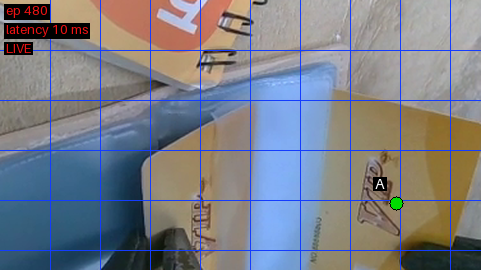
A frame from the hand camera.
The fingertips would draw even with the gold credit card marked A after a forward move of 2.4 centimetres.
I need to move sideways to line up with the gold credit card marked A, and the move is 8.4 centimetres to the right.
